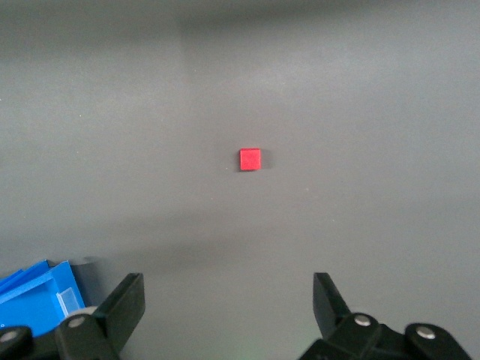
Q: How wide does the hand have to open to take the red cube? Give it in mm.
A: 38
Q: What's the depth of the red cube in this frame? Give it in mm.
A: 549
